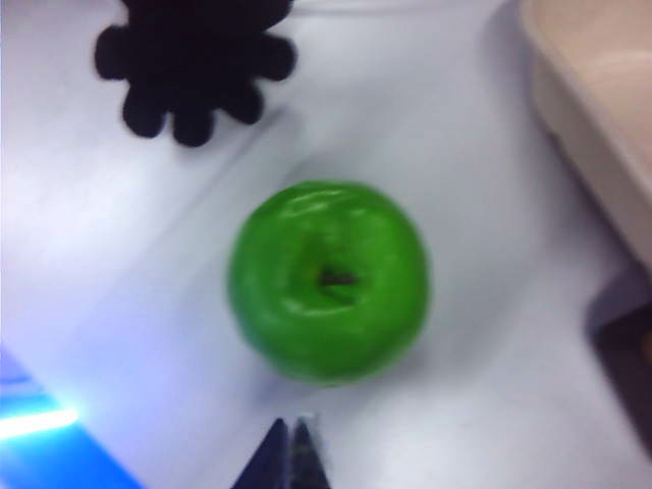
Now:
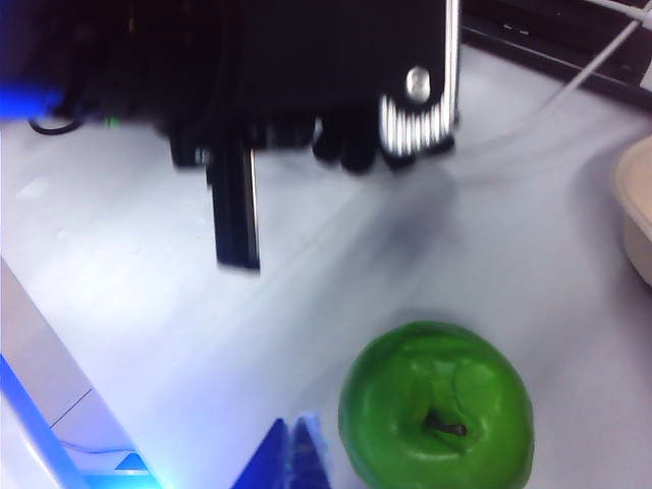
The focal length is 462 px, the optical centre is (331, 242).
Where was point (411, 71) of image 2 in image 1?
out of view
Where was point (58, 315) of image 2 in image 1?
out of view
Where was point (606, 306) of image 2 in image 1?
[511, 161]
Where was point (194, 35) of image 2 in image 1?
out of view
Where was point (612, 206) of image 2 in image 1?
[522, 56]
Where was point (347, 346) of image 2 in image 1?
[245, 223]
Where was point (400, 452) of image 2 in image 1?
[290, 311]
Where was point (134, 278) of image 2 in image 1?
out of view
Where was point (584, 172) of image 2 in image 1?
[494, 20]
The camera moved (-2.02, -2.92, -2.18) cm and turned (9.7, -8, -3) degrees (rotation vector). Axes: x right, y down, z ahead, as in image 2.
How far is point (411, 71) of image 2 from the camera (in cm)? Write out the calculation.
Same point in image 1: out of view, so can't triangulate
Estimated depth ≈ 12.7 cm
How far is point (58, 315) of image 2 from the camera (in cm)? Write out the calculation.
Same point in image 1: out of view, so can't triangulate
Estimated depth ≈ 29.3 cm
